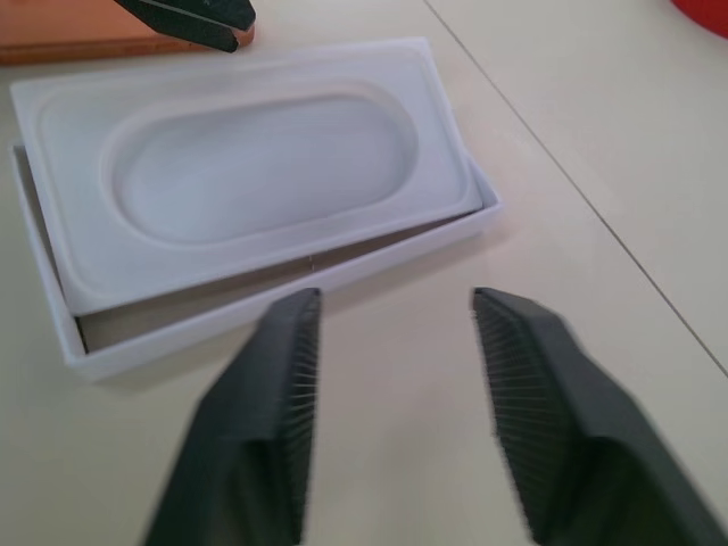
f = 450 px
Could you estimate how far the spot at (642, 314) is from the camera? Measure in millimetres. 210 millimetres
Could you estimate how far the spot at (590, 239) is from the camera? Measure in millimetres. 227 millimetres
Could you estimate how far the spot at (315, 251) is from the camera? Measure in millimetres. 176 millimetres
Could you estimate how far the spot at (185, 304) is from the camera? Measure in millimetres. 159 millimetres
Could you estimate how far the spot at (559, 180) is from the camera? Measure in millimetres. 245 millimetres
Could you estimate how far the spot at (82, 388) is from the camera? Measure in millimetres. 142 millimetres
